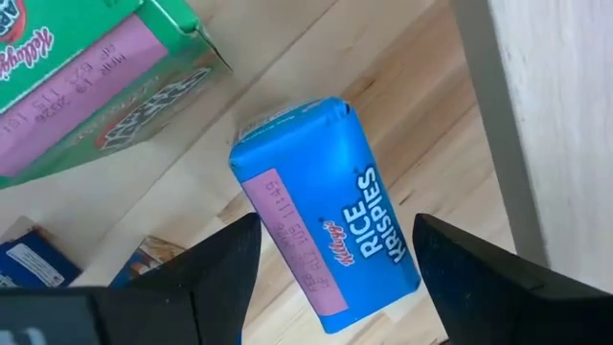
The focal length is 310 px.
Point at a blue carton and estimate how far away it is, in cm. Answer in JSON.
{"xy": [326, 216], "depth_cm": 9.3}
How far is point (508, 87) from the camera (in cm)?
7.0
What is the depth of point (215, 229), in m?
0.22
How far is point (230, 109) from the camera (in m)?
0.20
